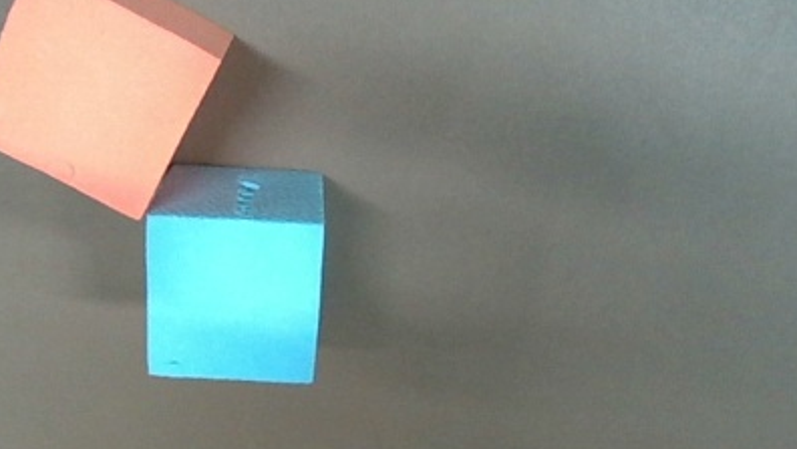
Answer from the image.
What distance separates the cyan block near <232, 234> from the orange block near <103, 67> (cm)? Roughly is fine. 7 centimeters.
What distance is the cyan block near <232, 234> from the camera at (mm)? 258 millimeters.
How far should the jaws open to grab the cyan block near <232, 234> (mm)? 58 millimeters.
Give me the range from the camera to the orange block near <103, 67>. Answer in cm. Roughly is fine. 24 centimeters.
